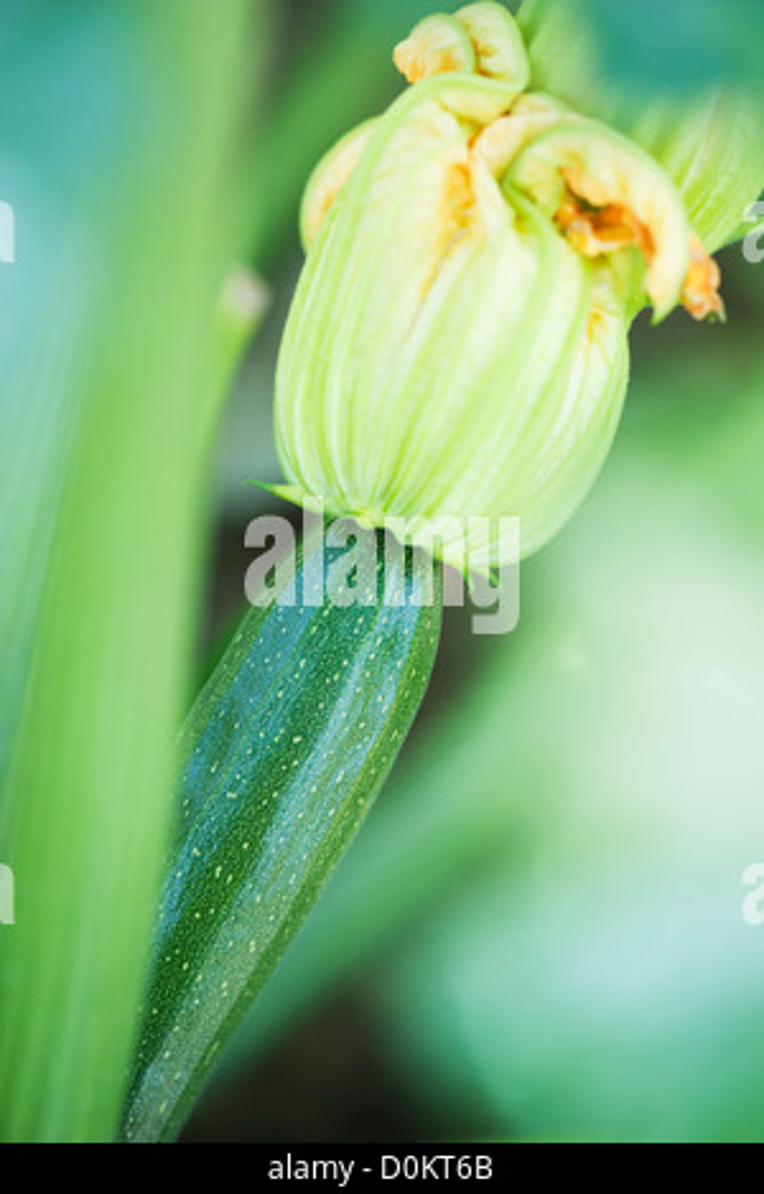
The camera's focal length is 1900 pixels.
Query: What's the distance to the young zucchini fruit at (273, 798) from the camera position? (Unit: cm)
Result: 33.0
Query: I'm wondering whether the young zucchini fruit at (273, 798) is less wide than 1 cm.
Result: no
